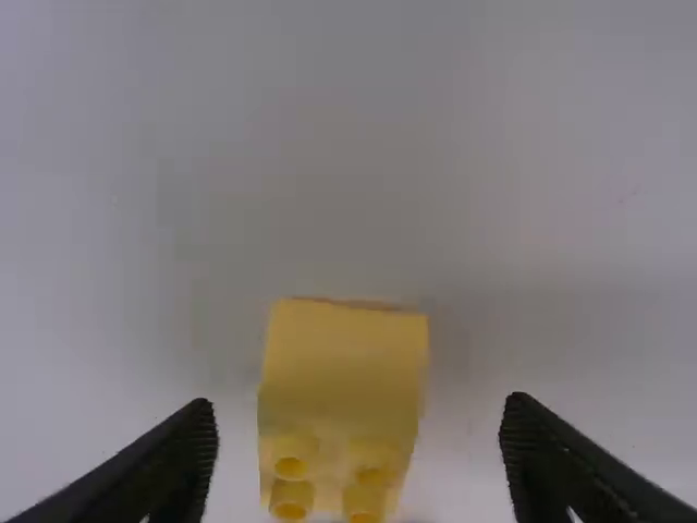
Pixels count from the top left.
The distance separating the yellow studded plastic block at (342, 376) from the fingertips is 19 mm.
